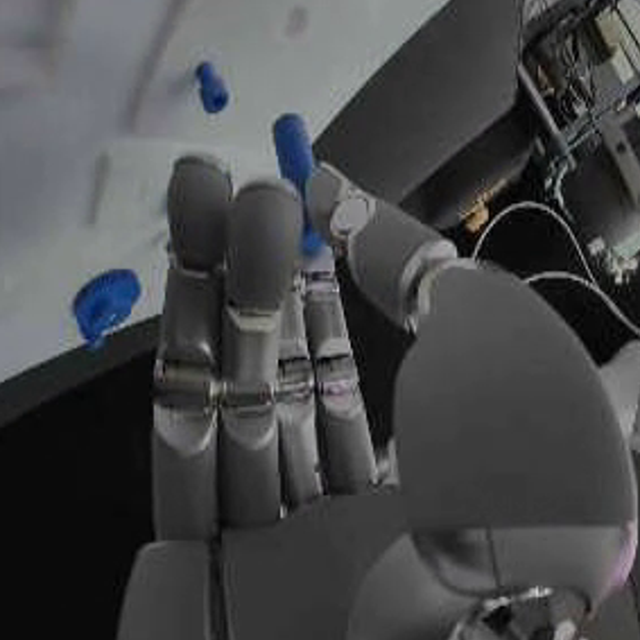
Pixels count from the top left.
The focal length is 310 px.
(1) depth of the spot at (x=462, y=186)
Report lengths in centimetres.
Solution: about 115.7 cm
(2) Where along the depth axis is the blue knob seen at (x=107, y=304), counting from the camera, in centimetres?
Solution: about 22.7 cm
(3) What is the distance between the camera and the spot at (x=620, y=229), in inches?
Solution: about 29.0 in
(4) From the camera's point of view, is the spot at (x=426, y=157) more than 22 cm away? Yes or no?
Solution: yes
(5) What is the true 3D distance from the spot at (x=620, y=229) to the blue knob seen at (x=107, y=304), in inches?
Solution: about 55.1 in
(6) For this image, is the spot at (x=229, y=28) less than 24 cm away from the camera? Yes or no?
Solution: yes
